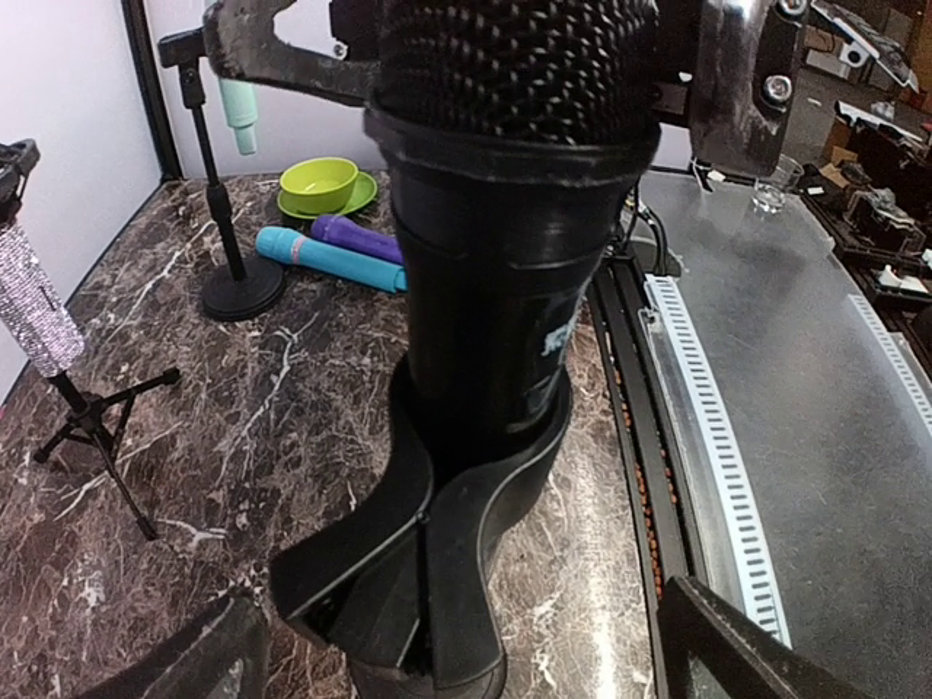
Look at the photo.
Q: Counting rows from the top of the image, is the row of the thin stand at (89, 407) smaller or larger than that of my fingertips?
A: smaller
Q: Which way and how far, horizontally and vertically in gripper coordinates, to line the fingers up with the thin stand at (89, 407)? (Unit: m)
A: left 0.322 m; down 0.101 m
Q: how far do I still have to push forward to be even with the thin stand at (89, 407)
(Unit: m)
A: 0.240 m
